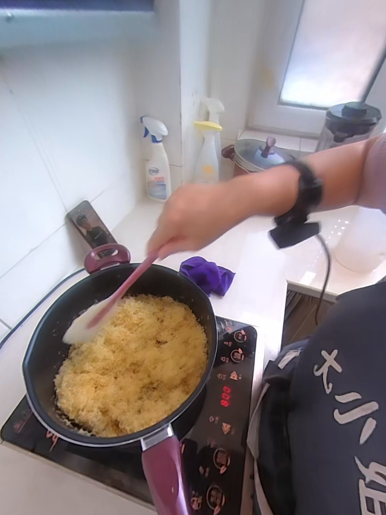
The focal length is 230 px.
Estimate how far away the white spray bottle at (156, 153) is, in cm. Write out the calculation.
Edge pixels: (153, 117), (160, 201)
Real span across the view ≈ 29.0 cm
Span in pixels = √((160 − 153)² + (201 − 117)²) = 84 px
Depth = focal length × real span / span in pixels = 230 × 29.0 / 84 = 79.4 cm
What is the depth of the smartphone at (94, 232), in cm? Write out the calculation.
Edge pixels: (76, 206), (111, 254)
Real span across the view ≈ 16.5 cm
Span in pixels = √((111 − 76)² + (254 − 206)²) = 59 px
Depth = focal length × real span / span in pixels = 230 × 16.5 / 59 = 64.3 cm
